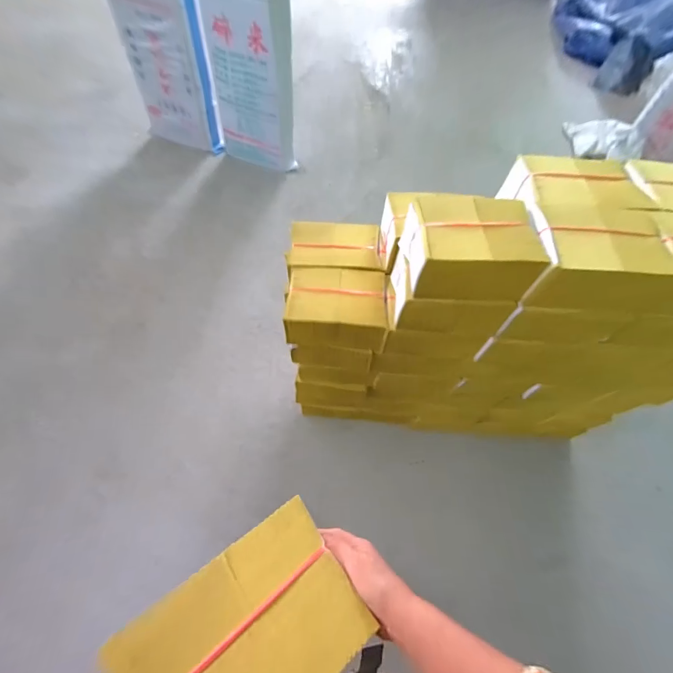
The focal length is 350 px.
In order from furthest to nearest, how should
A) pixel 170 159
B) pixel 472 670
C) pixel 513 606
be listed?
pixel 170 159 → pixel 513 606 → pixel 472 670

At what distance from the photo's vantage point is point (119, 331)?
4.916 ft

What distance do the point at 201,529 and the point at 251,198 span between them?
157.2 centimetres

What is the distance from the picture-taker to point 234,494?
1.218 metres

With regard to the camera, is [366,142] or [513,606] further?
[366,142]

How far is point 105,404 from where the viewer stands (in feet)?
4.410

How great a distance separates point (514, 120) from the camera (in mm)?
2023

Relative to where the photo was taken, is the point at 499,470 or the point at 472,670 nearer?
the point at 472,670

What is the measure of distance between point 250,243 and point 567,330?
143.4 cm

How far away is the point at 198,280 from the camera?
170.2 cm

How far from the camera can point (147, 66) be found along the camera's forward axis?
185.8 centimetres

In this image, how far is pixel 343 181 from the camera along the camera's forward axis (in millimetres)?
2013

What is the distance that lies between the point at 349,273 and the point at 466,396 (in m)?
0.608

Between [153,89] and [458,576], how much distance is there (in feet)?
8.827

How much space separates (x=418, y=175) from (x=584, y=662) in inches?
80.36

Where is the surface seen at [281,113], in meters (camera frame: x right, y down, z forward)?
(-0.282, -1.151, 1.808)

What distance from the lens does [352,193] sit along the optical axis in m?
1.910

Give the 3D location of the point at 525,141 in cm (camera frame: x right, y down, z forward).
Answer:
(108.6, -112.1, 201.0)

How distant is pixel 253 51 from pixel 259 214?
723 millimetres

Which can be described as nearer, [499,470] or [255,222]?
[499,470]

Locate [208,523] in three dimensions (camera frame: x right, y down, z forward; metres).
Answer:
(-0.426, 0.621, 1.166)

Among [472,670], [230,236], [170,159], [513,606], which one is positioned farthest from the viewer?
[170,159]

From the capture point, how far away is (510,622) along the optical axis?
1032mm
